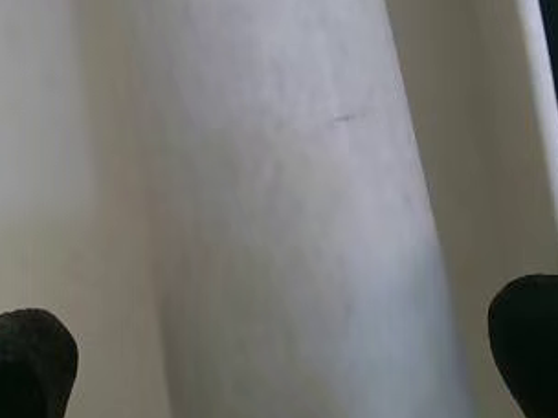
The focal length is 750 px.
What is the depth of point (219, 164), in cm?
9.7
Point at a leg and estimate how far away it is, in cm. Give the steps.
Pixel: (289, 237)
Edges: (161, 244), (424, 187)
Size in pixels = sqrt((424 - 161)^2 + (244 - 187)^2) = 269 px
Physical size ≈ 3.6 cm
Depth = focal length * physical size / size in pixels = 750 * 3.6 / 269 = 10.0 cm
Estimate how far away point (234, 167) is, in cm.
9.7
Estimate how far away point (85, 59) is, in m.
0.14
